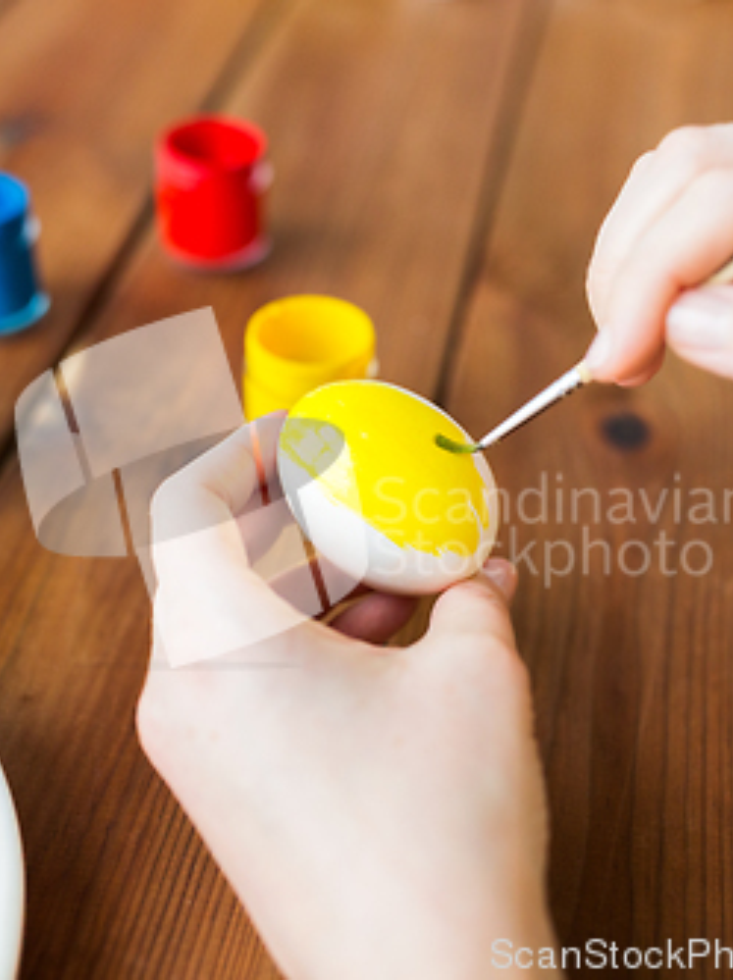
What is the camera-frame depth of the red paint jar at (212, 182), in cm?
51.5
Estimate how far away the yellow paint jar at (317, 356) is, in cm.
46.1
